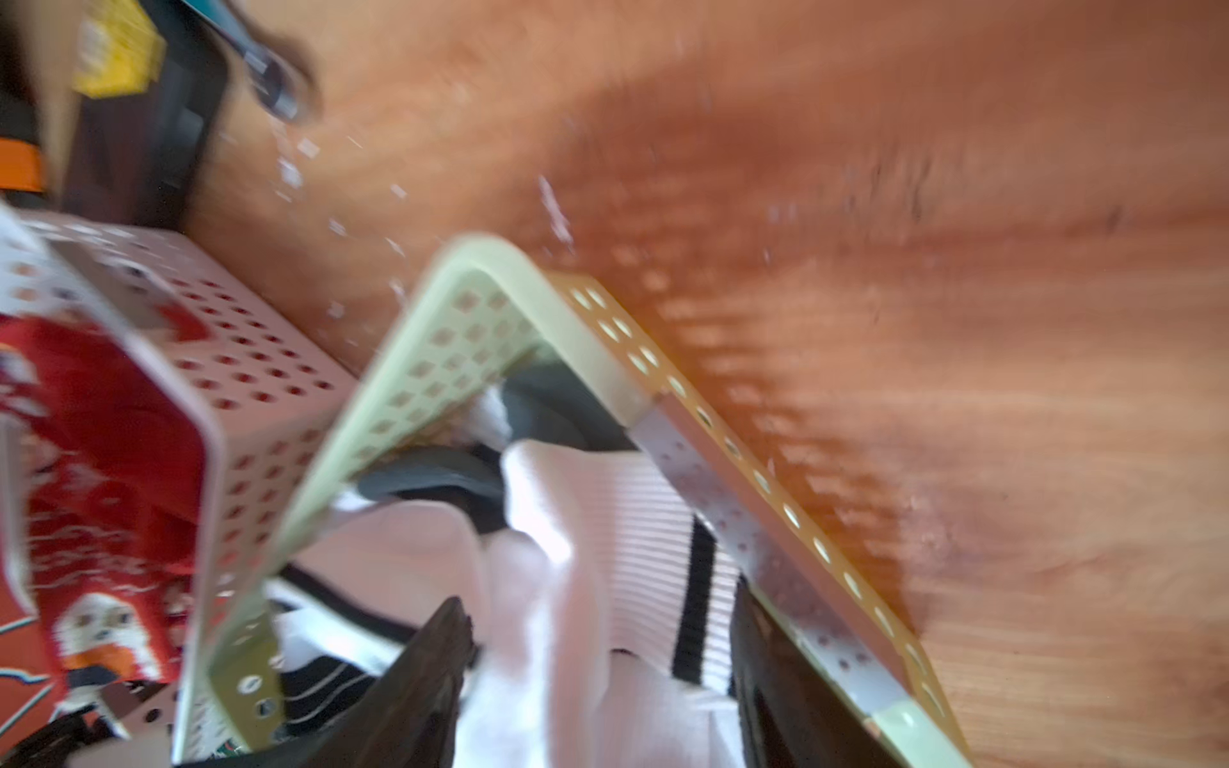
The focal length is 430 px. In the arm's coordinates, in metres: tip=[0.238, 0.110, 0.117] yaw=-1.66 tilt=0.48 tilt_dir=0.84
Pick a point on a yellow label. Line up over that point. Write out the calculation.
Yellow label: pixel (121, 46)
Spot straight below the gripper: (695, 457)
Offset right in the image ≈ -0.336 m
Offset up in the image ≈ 0.194 m
Image right, in the arm's axes = (cos(yaw), sin(yaw)) = (cos(-1.66), sin(-1.66)) = (-0.089, -0.996)
Image up, in the arm's axes = (-sin(yaw), cos(yaw)) = (0.996, -0.089)
Move = offset right · image right + offset up · image up = -0.336 · (-0.089, -0.996) + 0.194 · (0.996, -0.089) = (0.223, 0.317) m
Goal = tip + move = (0.238, 0.110) + (0.223, 0.317) = (0.461, 0.427) m
Length of the move = √(0.223² + 0.317²) = 0.388 m
Already lined up (within 0.02 m)? 0.388 ≥ 0.02, so no
